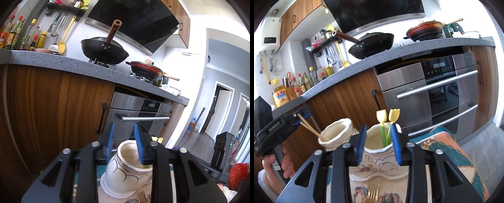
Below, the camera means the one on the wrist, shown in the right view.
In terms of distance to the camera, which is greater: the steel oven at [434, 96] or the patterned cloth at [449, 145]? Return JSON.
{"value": "steel oven"}
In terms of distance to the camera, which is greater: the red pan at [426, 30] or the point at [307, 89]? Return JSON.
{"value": "point at [307, 89]"}
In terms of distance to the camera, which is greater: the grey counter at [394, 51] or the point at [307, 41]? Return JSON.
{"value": "point at [307, 41]"}
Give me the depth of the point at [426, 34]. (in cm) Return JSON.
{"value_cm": 47}
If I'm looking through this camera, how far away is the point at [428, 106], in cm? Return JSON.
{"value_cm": 43}
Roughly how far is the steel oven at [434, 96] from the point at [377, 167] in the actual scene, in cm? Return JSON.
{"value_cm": 40}
